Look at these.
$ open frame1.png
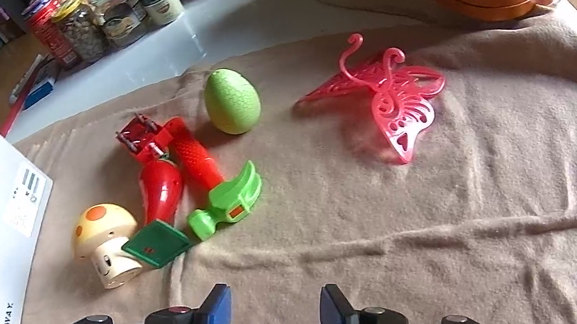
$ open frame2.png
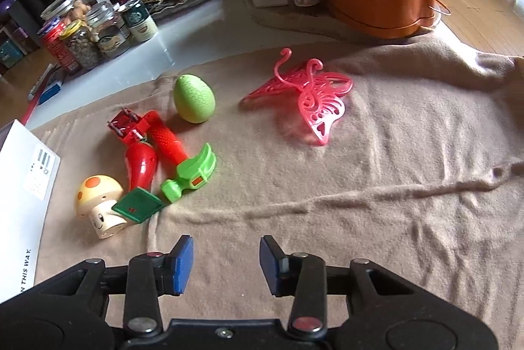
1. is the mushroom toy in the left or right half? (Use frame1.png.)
left
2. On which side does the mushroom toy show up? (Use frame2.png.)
left
